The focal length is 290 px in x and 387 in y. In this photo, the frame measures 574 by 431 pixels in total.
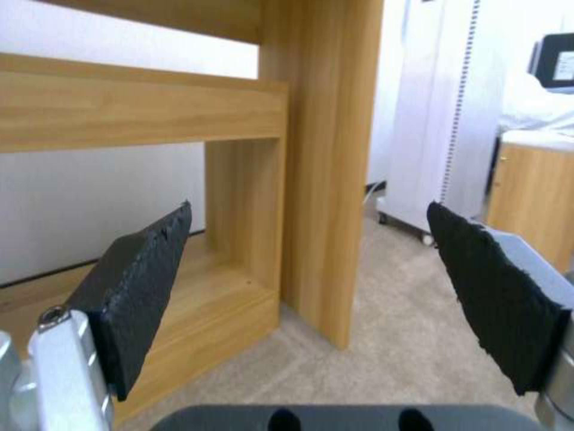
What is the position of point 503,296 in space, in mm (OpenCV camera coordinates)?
(62, 17, 82)

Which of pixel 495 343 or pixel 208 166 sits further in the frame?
pixel 208 166

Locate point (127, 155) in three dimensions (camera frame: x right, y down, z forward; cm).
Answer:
(-49.4, -13.7, 88.4)

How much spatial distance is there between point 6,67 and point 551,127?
8.091 ft

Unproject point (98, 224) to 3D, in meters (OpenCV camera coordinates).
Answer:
(-0.570, 0.020, 0.860)

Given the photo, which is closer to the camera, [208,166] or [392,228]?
[208,166]

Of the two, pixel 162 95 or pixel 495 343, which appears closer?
pixel 495 343

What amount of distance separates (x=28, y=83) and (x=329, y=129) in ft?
1.632

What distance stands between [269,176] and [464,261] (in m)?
0.579

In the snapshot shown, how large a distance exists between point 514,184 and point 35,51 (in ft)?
4.503

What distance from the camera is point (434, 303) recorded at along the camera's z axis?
896 millimetres

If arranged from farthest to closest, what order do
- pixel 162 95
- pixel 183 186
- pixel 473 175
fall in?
pixel 473 175, pixel 183 186, pixel 162 95

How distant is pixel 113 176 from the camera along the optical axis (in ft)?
2.821

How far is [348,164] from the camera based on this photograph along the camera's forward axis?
604 millimetres

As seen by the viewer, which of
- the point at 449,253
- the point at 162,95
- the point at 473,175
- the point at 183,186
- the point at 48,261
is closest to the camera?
the point at 449,253

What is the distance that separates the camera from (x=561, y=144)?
86.2 cm

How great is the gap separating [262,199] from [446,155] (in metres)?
0.822

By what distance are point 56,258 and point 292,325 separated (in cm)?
68.2

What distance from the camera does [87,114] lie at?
39.0cm

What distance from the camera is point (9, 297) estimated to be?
0.625 meters

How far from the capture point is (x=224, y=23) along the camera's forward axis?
27.82 inches

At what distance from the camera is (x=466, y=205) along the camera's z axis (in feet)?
4.408

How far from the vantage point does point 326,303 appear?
71.0cm
